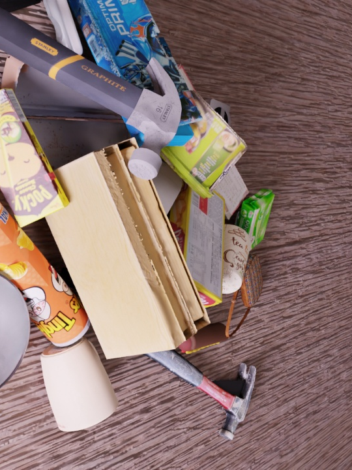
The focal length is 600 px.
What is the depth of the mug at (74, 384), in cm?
81.0
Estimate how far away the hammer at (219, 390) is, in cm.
104.7
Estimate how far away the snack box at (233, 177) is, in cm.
98.8
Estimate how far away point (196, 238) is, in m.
0.908
